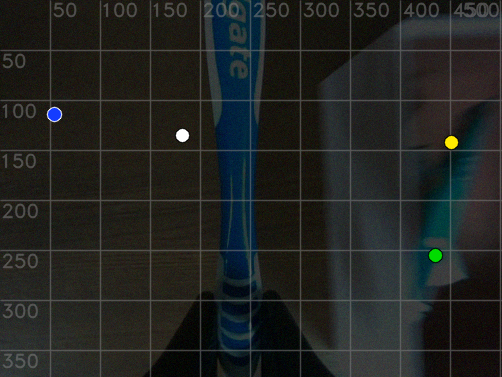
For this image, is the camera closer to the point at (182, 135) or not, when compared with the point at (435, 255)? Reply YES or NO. NO
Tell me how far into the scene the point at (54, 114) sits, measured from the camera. Estimated at 20.9 cm.
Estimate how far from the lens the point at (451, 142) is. I'd estimate 20.3 cm.
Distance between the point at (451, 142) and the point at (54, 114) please Estimated: 24.4 cm.
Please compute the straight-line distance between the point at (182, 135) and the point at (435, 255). Looks like 16.6 cm.
